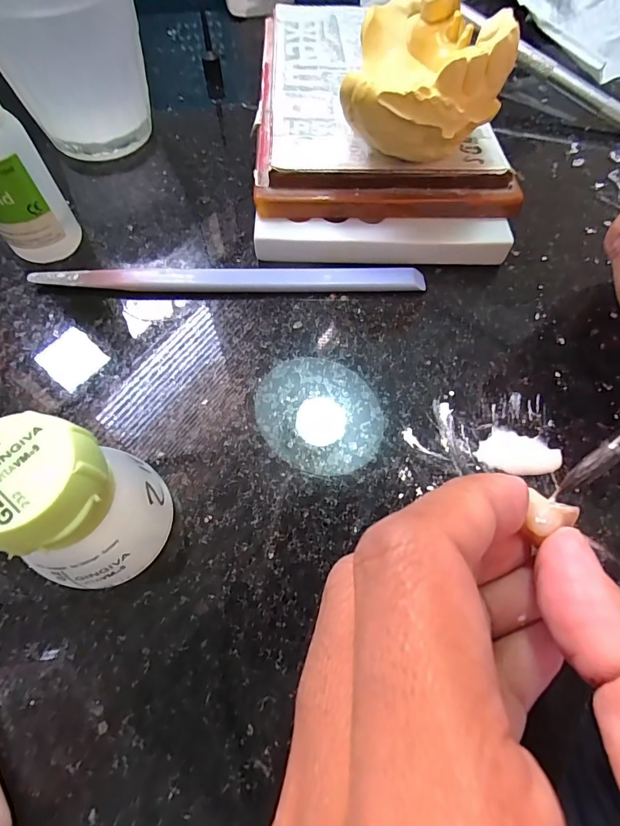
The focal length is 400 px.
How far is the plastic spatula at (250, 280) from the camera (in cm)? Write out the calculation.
Opposite edges: (27, 280), (423, 280)
True size ≈ 14.4 cm
Size in pixels = 423 - 27 = 396 px
Depth = focal length * true size / size in pixels = 400 * 14.4 / 396 = 14.5 cm
